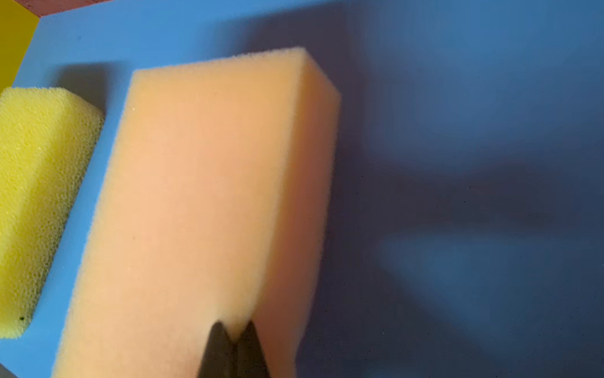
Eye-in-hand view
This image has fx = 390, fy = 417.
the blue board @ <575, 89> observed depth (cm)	12
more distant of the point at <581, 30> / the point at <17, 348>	point at <17, 348>
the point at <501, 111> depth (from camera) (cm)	12
